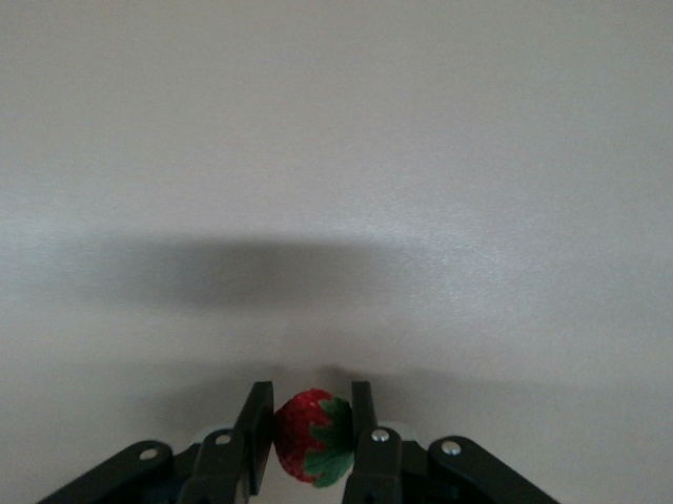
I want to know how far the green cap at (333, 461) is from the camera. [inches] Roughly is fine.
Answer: Estimated at 6 in.
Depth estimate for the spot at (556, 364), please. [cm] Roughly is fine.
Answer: 19 cm from the camera.
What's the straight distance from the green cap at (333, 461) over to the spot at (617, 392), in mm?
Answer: Around 136 mm.
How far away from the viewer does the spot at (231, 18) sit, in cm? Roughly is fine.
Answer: Looks like 19 cm.
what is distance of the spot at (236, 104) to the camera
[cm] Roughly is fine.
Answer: I'd say 19 cm.
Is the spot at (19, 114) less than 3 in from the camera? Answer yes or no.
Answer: No
